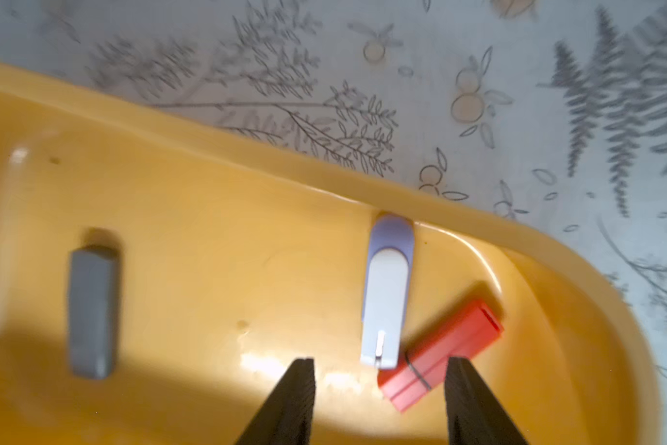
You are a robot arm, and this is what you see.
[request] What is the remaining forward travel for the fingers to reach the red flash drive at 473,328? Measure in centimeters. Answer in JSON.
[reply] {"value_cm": 3.4}
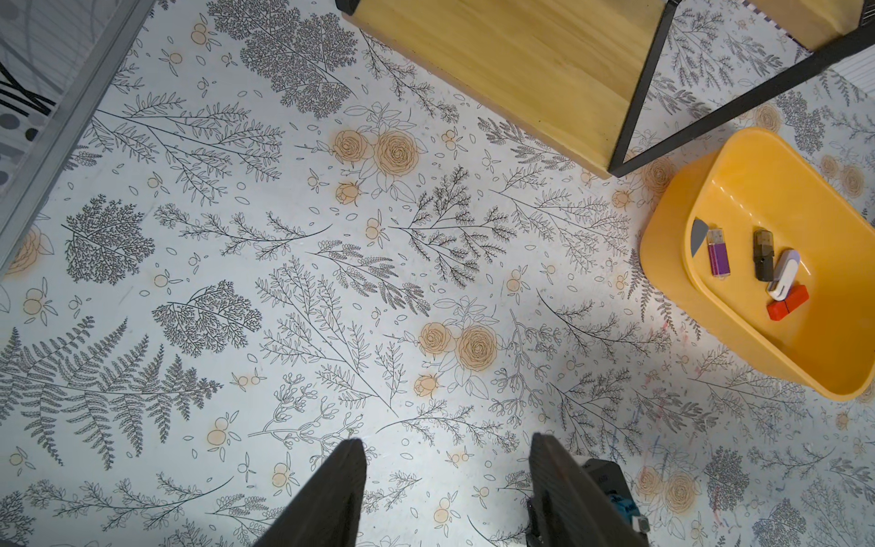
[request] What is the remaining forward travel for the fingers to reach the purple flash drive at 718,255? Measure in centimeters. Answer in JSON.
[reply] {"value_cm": 23.9}
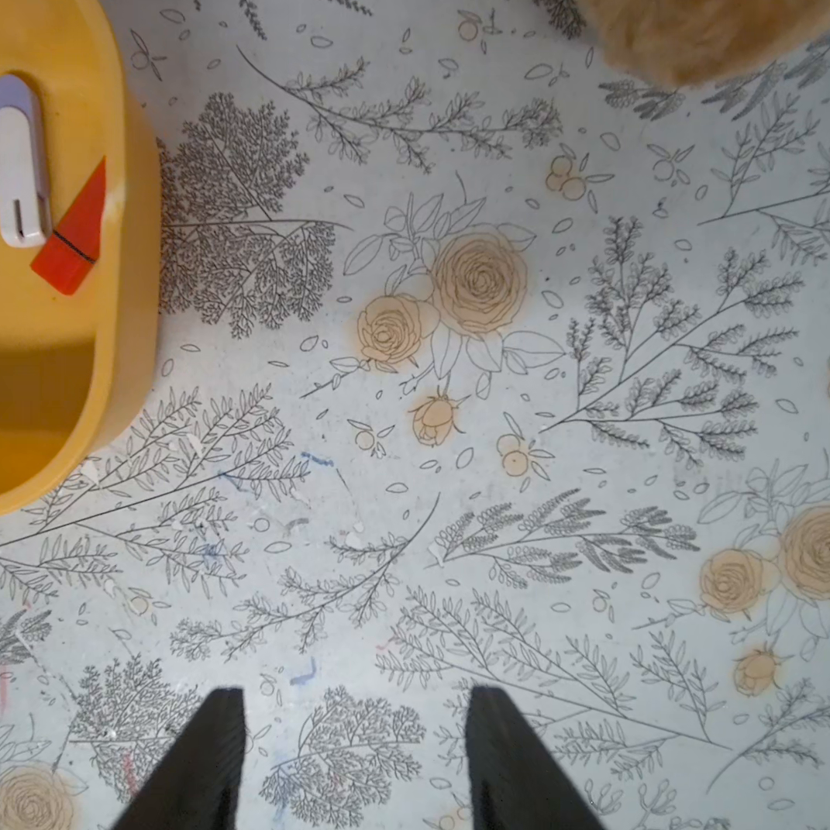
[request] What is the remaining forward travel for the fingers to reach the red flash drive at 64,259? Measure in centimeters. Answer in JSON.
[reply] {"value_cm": 14.6}
